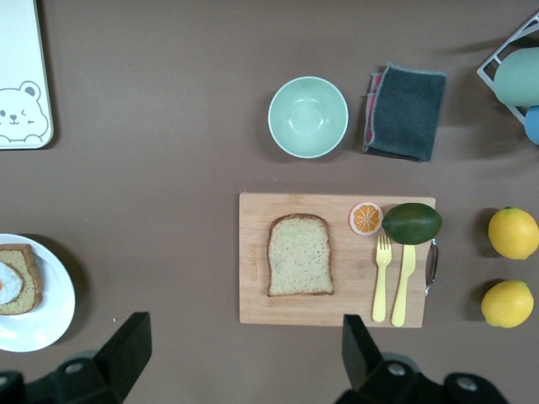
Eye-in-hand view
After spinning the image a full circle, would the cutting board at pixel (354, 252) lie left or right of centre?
Right.
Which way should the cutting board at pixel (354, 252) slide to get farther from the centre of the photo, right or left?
Right.
